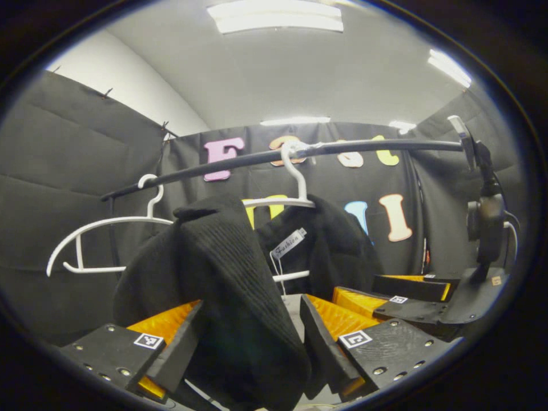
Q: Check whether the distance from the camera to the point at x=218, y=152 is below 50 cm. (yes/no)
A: No.
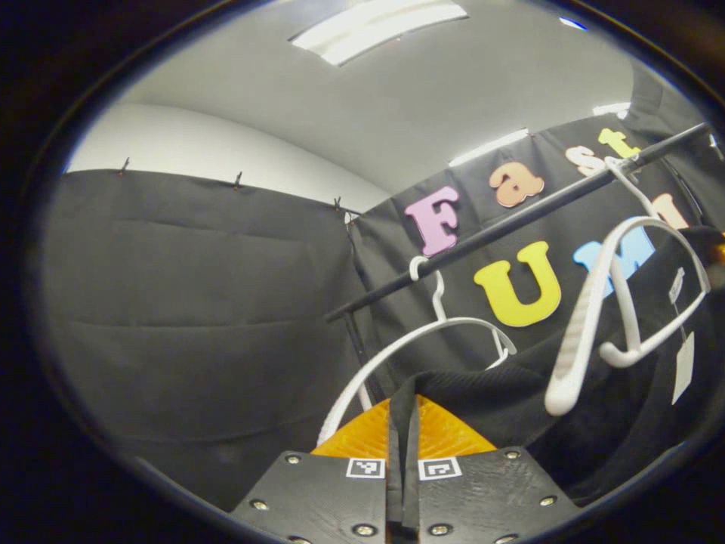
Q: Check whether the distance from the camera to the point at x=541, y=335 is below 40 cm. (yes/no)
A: No.
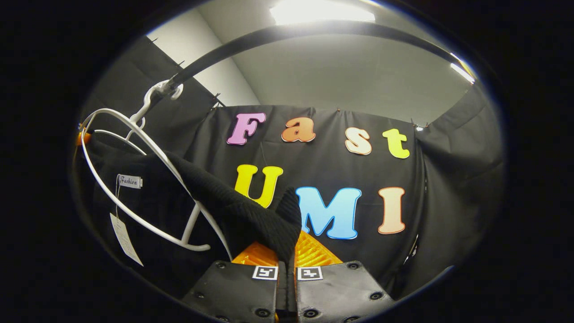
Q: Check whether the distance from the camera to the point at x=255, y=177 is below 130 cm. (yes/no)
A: Yes.
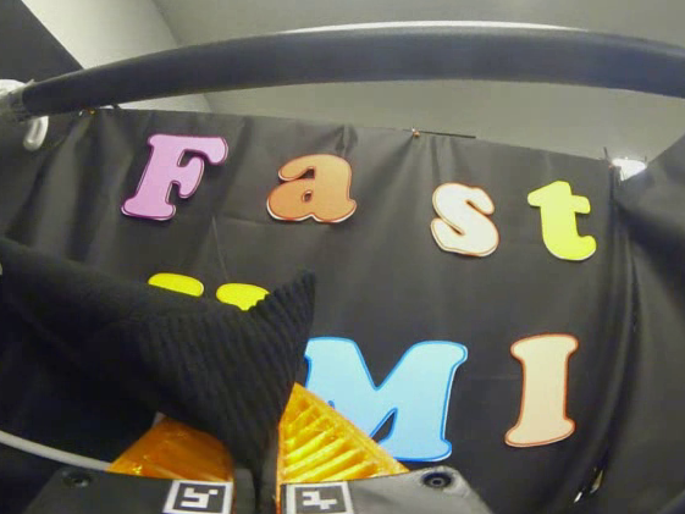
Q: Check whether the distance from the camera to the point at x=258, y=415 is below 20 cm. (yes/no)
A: Yes.
